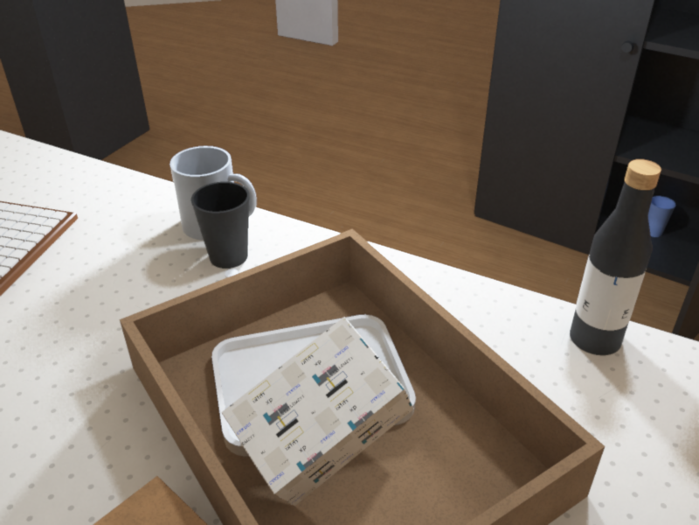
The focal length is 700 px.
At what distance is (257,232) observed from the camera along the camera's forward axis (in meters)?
1.004

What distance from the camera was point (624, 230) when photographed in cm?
71.4

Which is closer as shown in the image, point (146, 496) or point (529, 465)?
point (146, 496)

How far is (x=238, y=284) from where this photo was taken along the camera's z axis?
804 millimetres

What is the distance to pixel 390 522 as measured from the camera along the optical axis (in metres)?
0.638

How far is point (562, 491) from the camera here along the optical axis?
613 millimetres

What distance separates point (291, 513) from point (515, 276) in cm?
148.9

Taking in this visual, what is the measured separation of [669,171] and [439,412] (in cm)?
138.9

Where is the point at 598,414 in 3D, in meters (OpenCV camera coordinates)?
(0.262, 0.160, 0.739)

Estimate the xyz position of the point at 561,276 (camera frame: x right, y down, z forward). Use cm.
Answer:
(61.2, 3.9, 202.1)

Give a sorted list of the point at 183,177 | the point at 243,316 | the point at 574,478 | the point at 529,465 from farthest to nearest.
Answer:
the point at 183,177 → the point at 243,316 → the point at 529,465 → the point at 574,478

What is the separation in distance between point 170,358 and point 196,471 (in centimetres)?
17.6

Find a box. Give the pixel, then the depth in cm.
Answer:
(317,412), 62.5 cm

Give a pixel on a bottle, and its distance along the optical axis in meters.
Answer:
[616, 266], 0.730 meters

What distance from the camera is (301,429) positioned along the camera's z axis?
0.621 meters

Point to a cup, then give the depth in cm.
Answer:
[224, 225], 88.5 cm

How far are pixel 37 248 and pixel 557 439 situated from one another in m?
0.712

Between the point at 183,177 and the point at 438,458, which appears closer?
the point at 438,458

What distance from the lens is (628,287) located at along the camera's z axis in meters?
0.744

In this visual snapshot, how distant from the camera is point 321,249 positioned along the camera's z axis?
2.793 ft
